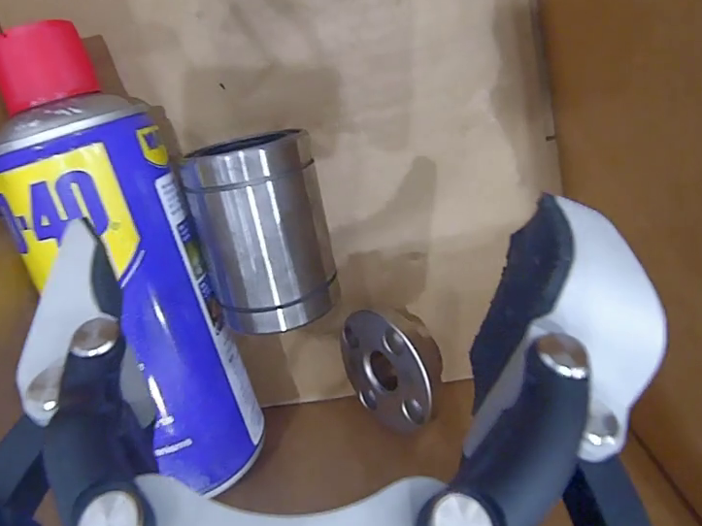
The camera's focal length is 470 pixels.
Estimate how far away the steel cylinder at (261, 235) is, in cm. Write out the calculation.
Real size ≈ 4.6 cm
Edge pixels: (202, 247), (325, 223)
Size in pixels = √((325 − 202)² + (247 − 223)²) = 125 px
Depth = focal length × real size ÷ size in pixels = 470 × 4.6 ÷ 125 = 17.3 cm
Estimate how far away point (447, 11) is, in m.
0.178
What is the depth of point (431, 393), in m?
0.189
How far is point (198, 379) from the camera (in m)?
0.181
